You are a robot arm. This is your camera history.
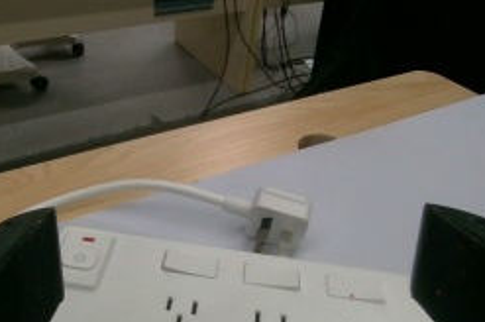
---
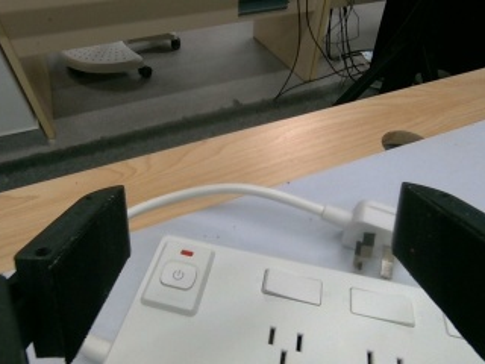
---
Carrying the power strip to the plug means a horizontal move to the right in the frame.
